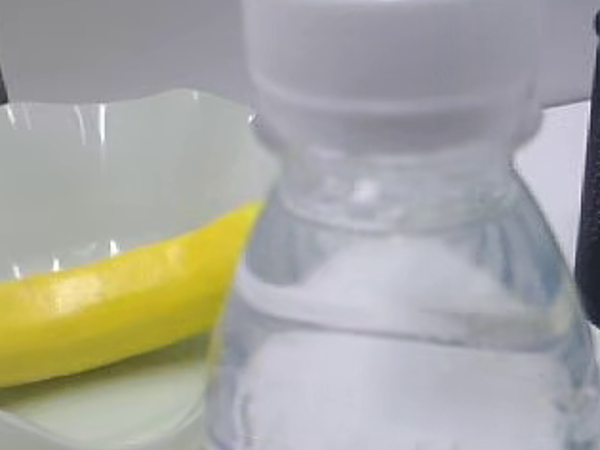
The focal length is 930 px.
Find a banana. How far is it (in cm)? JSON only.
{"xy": [46, 325], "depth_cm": 29.7}
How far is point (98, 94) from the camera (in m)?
0.417
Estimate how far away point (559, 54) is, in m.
0.483
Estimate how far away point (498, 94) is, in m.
0.470
